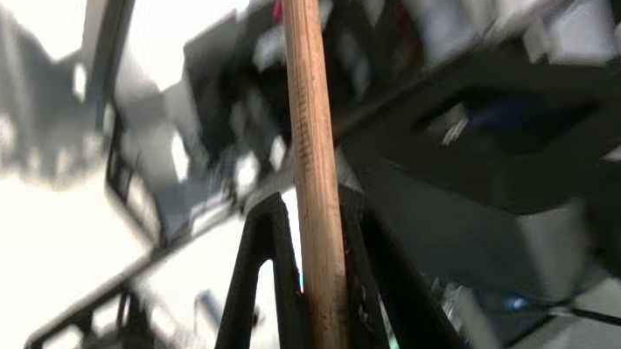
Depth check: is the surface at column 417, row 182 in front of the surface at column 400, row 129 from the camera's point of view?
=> yep
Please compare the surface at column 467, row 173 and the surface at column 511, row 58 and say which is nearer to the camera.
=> surface at column 467, row 173
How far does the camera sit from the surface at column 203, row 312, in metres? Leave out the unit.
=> 0.472
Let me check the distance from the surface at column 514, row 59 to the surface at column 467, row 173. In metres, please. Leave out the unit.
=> 0.166
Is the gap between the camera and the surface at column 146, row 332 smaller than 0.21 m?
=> nope
